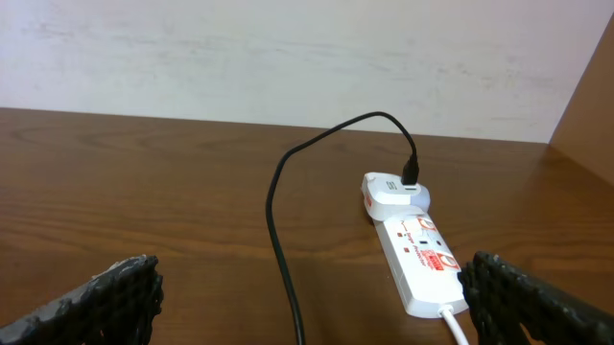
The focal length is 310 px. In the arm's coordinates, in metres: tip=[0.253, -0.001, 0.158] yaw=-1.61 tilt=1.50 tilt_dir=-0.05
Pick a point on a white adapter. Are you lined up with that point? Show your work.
White adapter: at (425, 267)
Going straight down, the gripper lands: below the image
Offset right in the image ≈ 0.126 m
Offset up in the image ≈ 0.153 m
Image right, in the arm's axes = (cos(yaw), sin(yaw)) = (cos(-1.61), sin(-1.61)) = (-0.039, -0.999)
Image up, in the arm's axes = (-sin(yaw), cos(yaw)) = (0.999, -0.039)
Move = offset right × image right + offset up × image up = 0.126 × (-0.039, -0.999) + 0.153 × (0.999, -0.039) = (0.148, -0.132) m
New position = tip + move = (0.253, -0.001) + (0.148, -0.132) = (0.401, -0.133) m
Distance to move = √(0.148² + (-0.132)²) = 0.198 m
Lined up (within 0.02 m)? 0.198 ≥ 0.02, so no
